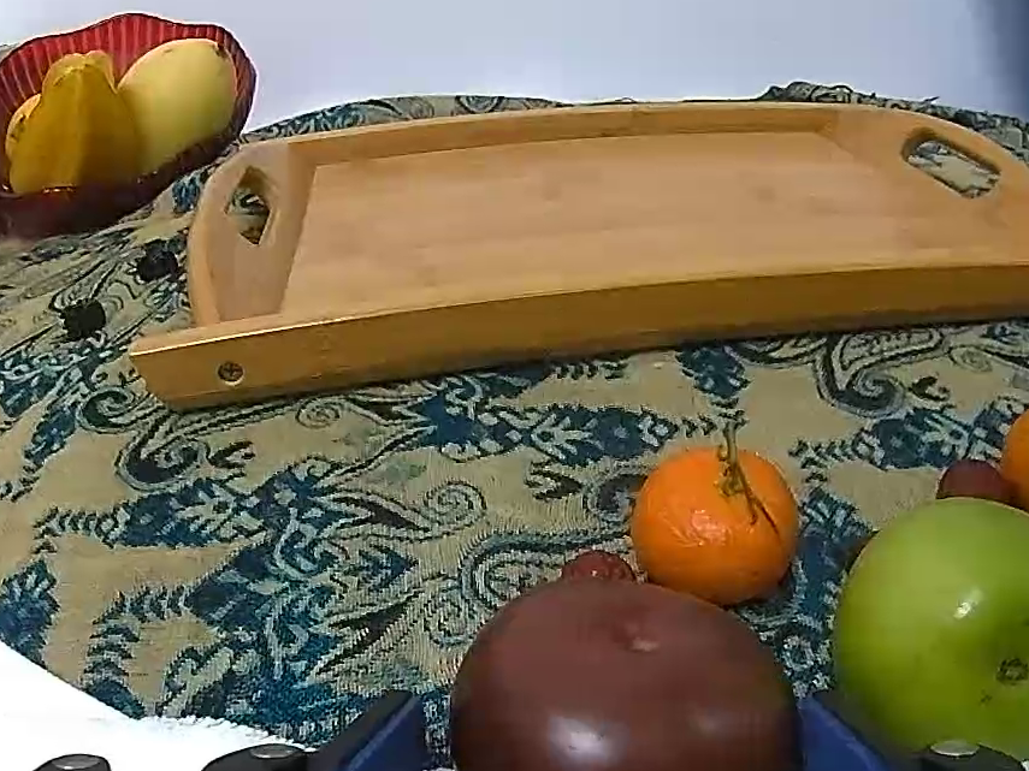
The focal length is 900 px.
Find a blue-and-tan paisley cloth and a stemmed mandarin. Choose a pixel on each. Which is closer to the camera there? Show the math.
Blue-and-tan paisley cloth: at (163, 500), depth ≈ 23.4 cm
Stemmed mandarin: at (714, 523), depth ≈ 20.1 cm
Compare the depths: 20.1 < 23.4
Closer to the camera: stemmed mandarin
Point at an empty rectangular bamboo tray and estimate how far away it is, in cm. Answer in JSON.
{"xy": [620, 237], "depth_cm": 35.3}
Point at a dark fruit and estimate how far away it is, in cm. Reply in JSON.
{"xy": [622, 735], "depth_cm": 12.6}
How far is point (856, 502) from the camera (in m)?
0.239
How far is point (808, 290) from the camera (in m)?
0.291
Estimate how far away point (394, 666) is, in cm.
19.4
